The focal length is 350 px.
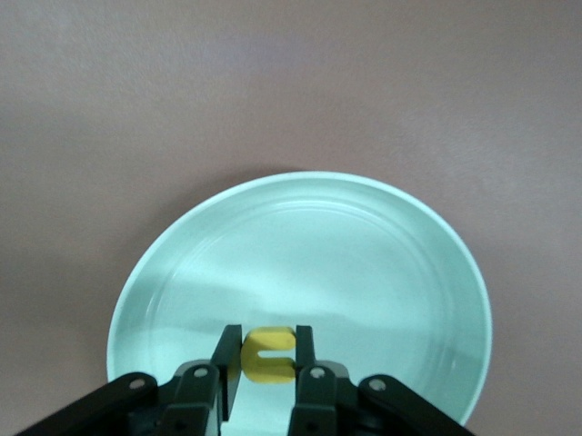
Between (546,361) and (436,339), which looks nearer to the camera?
(436,339)

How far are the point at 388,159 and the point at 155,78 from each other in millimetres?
125

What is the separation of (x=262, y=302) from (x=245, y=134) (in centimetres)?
9.1

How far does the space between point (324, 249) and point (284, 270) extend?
0.080 feet

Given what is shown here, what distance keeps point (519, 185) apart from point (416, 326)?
10.1cm

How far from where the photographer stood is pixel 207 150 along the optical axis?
0.587 feet

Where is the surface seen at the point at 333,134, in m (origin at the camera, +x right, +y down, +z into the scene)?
(0.021, -0.044, 0.184)

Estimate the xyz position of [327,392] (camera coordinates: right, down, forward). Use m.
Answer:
(0.011, 0.053, 0.108)

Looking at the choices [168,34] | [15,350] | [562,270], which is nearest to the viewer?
[168,34]

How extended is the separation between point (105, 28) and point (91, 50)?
12 mm

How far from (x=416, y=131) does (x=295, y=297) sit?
11.2 cm

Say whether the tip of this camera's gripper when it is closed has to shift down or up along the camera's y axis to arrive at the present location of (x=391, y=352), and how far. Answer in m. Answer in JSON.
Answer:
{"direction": "down", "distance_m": 0.019}

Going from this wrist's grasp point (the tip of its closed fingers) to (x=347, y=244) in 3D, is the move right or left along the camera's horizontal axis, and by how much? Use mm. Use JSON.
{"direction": "right", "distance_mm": 40}

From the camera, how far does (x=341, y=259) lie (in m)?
0.193

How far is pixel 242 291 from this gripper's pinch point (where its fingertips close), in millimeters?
38

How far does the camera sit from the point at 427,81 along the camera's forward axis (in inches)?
7.27

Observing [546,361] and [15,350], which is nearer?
[15,350]

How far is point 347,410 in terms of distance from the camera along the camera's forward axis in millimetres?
107

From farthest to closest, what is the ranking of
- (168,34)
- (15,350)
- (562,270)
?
(562,270) > (15,350) > (168,34)

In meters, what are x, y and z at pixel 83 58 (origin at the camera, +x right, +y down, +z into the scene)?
(-0.099, -0.076, 0.164)

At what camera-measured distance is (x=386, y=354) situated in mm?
207

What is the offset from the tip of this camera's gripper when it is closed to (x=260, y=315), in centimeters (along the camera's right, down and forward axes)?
(-0.7, -0.6, 3.1)

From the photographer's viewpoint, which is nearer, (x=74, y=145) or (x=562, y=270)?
(x=74, y=145)

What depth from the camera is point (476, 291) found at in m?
0.181

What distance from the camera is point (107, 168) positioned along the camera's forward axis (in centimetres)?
17.5

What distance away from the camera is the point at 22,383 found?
192mm

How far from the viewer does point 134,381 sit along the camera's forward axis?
0.110 metres
